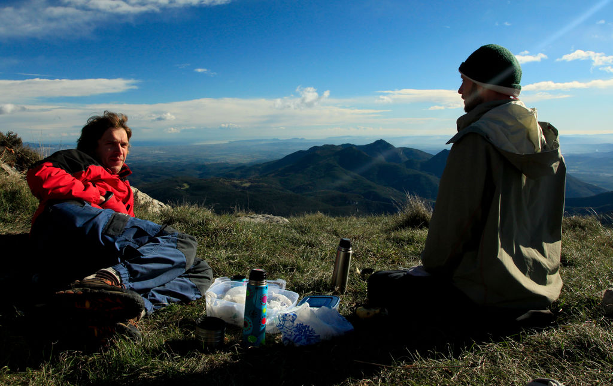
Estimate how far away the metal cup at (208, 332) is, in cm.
246.5
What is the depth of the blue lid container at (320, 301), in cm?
307.2
